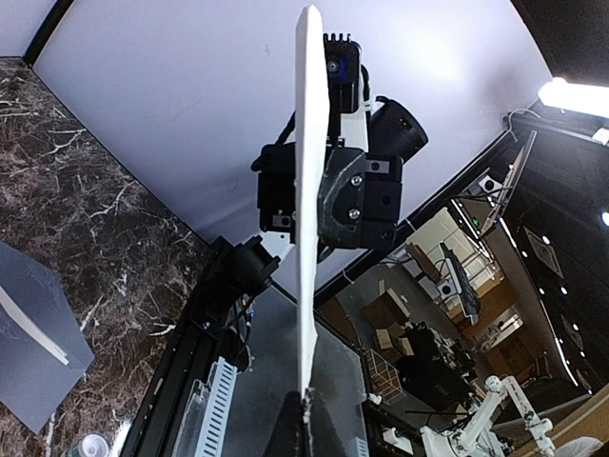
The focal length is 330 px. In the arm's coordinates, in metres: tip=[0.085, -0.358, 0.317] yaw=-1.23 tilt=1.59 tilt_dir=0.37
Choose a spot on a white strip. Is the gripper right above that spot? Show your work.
White strip: at (45, 343)
Going straight down, the gripper lands: below the picture
Gap right in the picture ≈ -0.103 m
Gap up in the picture ≈ 0.141 m
Picture right, in the arm's axes = (cos(yaw), sin(yaw)) = (cos(-1.23), sin(-1.23)) = (0.334, -0.942)
Picture up, in the arm's axes = (-sin(yaw), cos(yaw)) = (0.942, 0.334)
Move = gap right × picture right + gap up × picture up = -0.103 × (0.334, -0.942) + 0.141 × (0.942, 0.334) = (0.098, 0.144) m
New position = tip + move = (0.085, -0.358) + (0.098, 0.144) = (0.183, -0.214) m
Length of the move = √(0.098² + 0.144²) = 0.174 m
Lined up (within 0.02 m)? 0.174 ≥ 0.02, so no
